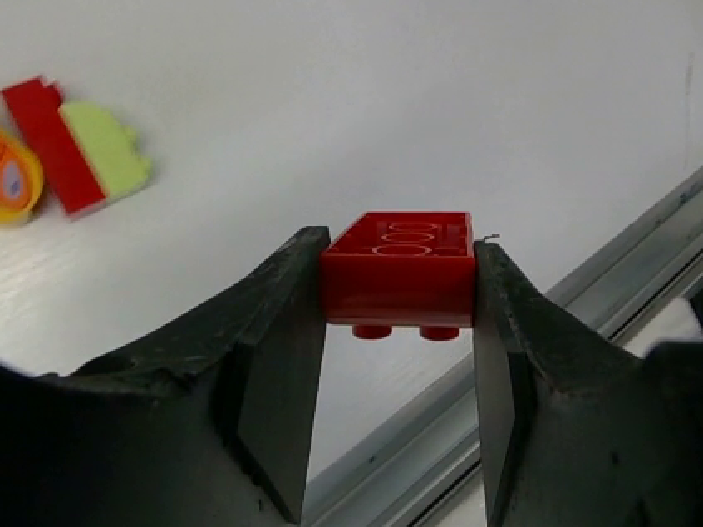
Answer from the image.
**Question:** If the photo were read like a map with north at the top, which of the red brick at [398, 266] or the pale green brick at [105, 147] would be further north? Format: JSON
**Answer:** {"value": "the pale green brick"}

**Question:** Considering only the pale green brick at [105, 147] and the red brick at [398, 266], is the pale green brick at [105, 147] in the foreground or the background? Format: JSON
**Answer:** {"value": "the background"}

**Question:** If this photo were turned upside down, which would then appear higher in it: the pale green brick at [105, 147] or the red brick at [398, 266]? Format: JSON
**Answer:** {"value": "the red brick"}

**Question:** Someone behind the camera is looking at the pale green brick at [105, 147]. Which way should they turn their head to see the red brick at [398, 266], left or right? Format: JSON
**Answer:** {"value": "right"}

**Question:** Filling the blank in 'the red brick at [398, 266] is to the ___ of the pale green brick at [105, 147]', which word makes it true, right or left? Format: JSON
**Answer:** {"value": "right"}

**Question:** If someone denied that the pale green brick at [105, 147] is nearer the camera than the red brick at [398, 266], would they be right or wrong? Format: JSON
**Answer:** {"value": "right"}

